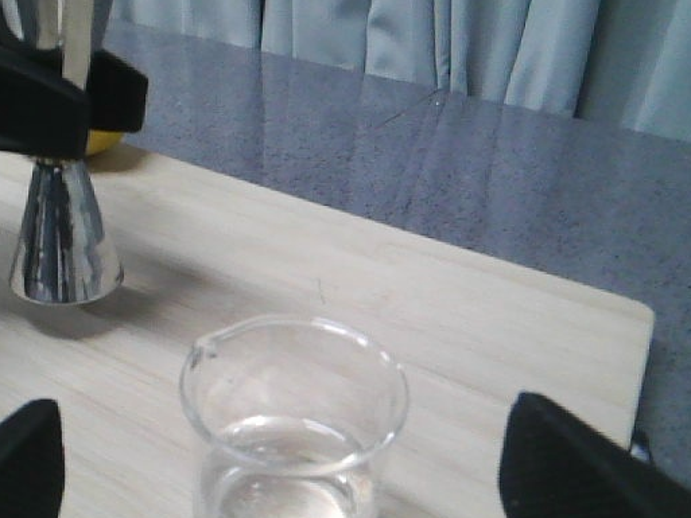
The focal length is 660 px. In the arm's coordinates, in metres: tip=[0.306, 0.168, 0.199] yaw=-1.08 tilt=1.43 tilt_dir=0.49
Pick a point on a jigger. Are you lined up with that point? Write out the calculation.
Jigger: at (50, 2)
Going straight down, the gripper lands: below the image
Error right in the image ≈ -0.070 m
Error up in the image ≈ 0.116 m
Image right, in the arm's axes = (cos(yaw), sin(yaw)) = (cos(-1.08), sin(-1.08)) = (0.471, -0.882)
Image up, in the arm's axes = (-sin(yaw), cos(yaw)) = (0.882, 0.471)
Move = error right × image right + error up × image up = -0.070 × (0.471, -0.882) + 0.116 × (0.882, 0.471) = (0.069, 0.116) m
Target = tip + move = (0.306, 0.168) + (0.069, 0.116) = (0.375, 0.284) m
Distance to move = √(0.069² + 0.116²) = 0.135 m
Lined up (within 0.02 m)? 0.135 ≥ 0.02, so no
